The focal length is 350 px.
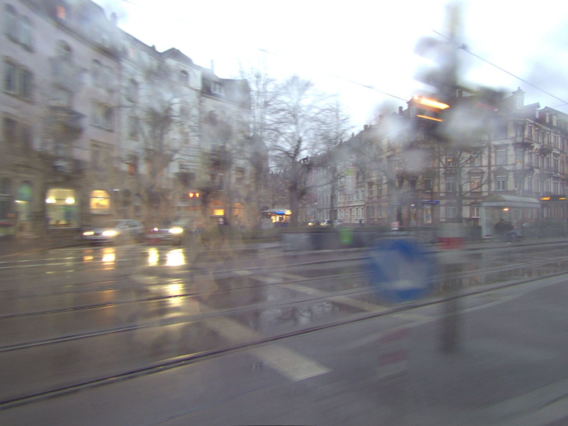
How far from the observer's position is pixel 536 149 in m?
53.9

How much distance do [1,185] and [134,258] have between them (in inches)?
739

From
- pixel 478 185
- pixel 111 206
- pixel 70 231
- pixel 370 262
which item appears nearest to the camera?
pixel 370 262

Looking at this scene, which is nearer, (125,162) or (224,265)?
(224,265)

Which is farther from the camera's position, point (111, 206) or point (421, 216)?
point (111, 206)

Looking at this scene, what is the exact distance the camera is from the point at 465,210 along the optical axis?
12.1ft

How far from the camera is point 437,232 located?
3206 millimetres

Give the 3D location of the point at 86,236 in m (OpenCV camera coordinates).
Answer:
(-11.00, 1.26, 19.21)

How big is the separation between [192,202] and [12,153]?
62.5ft

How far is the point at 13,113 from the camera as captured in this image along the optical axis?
2169 cm

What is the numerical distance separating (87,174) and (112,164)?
110 inches

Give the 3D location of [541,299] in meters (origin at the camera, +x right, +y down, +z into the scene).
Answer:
(4.42, 1.43, 6.08)

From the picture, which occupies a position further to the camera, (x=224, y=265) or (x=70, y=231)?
(x=70, y=231)

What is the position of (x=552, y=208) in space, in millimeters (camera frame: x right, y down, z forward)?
(43825, -735, 58082)

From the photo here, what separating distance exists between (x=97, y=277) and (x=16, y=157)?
19443 mm

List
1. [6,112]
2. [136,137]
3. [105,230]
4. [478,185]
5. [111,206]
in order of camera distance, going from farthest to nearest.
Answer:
[478,185]
[136,137]
[111,206]
[6,112]
[105,230]

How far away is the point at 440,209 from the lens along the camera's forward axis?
356 centimetres

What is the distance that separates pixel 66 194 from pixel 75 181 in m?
1.78

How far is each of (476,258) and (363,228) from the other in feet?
3.45

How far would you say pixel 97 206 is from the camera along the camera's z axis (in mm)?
29430

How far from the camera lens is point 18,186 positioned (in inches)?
878

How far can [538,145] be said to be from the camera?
2114 inches

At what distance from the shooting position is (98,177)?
95.8 feet
